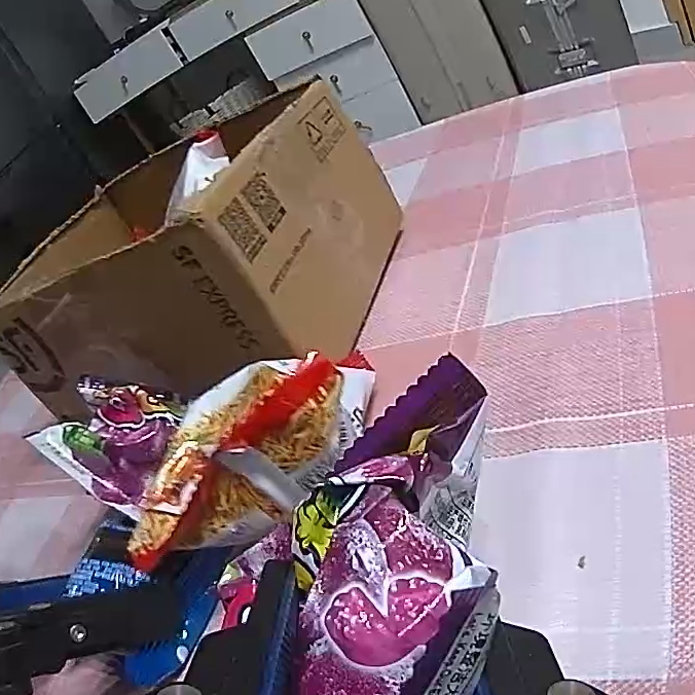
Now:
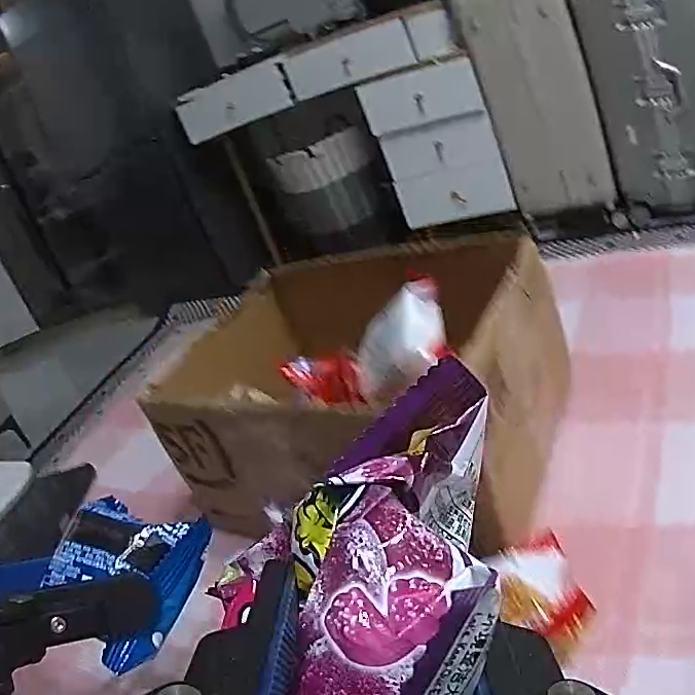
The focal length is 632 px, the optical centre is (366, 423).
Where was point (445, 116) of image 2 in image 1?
[336, 49]
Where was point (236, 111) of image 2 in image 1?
[131, 83]
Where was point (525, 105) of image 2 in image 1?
[414, 24]
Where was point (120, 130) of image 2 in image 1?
[23, 125]
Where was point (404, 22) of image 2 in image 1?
out of view
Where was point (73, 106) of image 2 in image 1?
out of view
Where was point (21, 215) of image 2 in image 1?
out of view
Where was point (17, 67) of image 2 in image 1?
out of view
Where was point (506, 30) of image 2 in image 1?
out of view
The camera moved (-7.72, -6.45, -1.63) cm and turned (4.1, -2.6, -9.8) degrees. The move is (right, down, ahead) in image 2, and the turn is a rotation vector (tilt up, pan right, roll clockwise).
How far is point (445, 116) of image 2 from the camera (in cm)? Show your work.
Match in image 1: (336, 49)
Lens distortion: too large to triangulate
Estimated depth ≈ 184.0 cm
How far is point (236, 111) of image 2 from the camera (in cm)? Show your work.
Match in image 1: (131, 83)
Lens distortion: too large to triangulate
Estimated depth ≈ 201.8 cm
